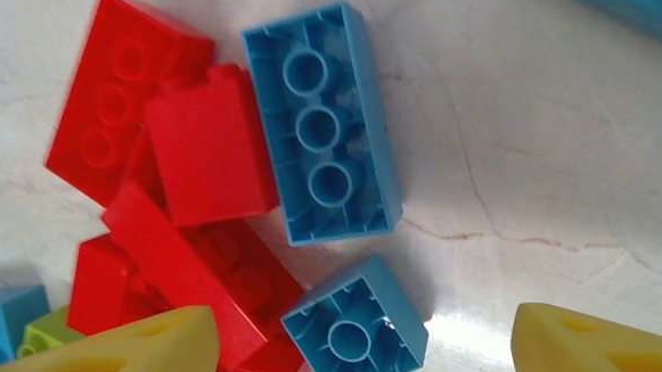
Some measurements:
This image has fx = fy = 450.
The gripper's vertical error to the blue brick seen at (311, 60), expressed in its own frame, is 41 millimetres up.
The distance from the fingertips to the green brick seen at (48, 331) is 145 millimetres.
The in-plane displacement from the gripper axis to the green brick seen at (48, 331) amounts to 119 millimetres left and 61 millimetres down.
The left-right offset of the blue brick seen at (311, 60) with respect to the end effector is 14 millimetres left.
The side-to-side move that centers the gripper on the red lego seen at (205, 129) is 44 millimetres left.
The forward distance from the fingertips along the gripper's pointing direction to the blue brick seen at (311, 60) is 59 millimetres.
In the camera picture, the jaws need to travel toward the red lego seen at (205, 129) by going up.
